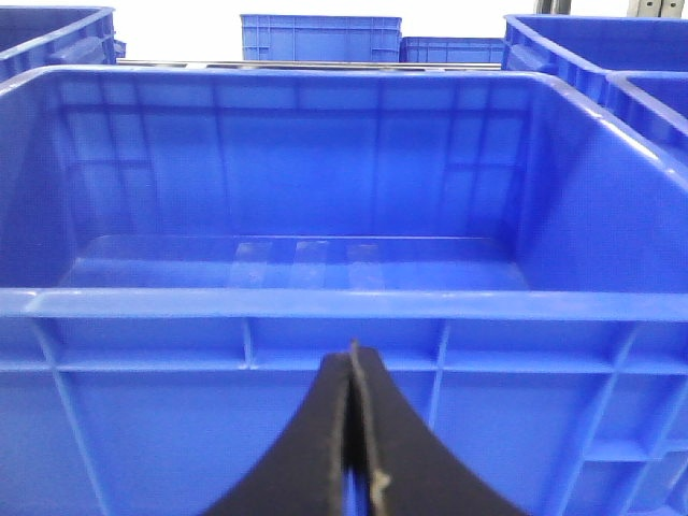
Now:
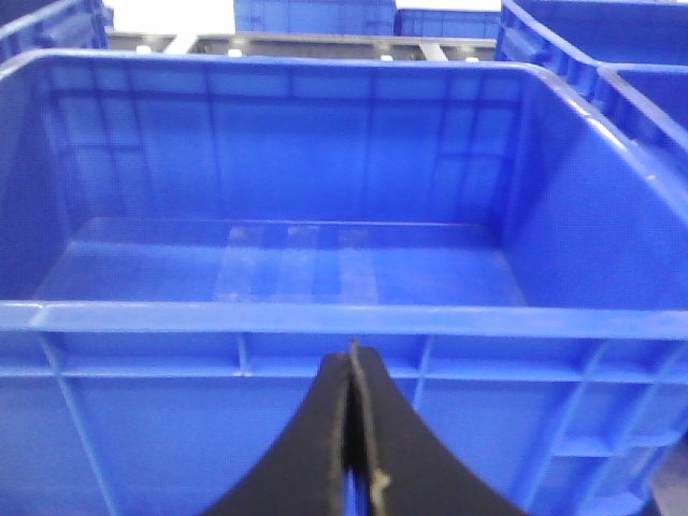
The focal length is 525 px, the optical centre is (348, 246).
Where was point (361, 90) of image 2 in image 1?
[369, 101]
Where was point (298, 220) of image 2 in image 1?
[306, 235]
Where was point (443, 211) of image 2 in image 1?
[454, 223]
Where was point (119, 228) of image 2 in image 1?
[126, 245]
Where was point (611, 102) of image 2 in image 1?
[622, 108]
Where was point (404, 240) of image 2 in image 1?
[415, 253]
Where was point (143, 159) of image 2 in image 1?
[150, 175]
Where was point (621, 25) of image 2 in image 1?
[627, 41]
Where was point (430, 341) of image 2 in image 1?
[447, 328]
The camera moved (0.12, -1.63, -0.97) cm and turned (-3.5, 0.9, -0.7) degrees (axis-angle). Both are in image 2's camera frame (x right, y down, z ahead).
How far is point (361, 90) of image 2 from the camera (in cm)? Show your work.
Match in image 1: (369, 101)
Lens distortion: small
Corrected for the turn = (369, 101) rotated by (3.5, -0.9, 0.7) degrees = (363, 66)
Disparity in y = 66 - 90 = -24 px
Pixels from centre = 66 - 246 = -180 px
Depth = (focal length * move down - pixels from centre * move ahead) / disparity = (525 * (-1.63) - (-180) * (-0.97)) / (-24) = (-855.75 - 174.6) / (-24) = -1030.35 / (-24) = 42.9 cm
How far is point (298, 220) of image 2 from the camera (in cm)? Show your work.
Match in image 1: (306, 235)
Lens distortion: small
Corrected for the turn = (306, 235) rotated by (3.5, -0.9, 0.7) degrees = (298, 202)
Disparity in y = 202 - 220 = -18 px
Pixels from centre = 202 - 246 = -44 px
Depth = (focal length * move down - pixels from centre * move ahead) / disparity = (525 * (-1.63) - (-44) * (-0.97)) / (-18) = (-855.75 - 42.68) / (-18) = -898.43 / (-18) = 49.9 cm
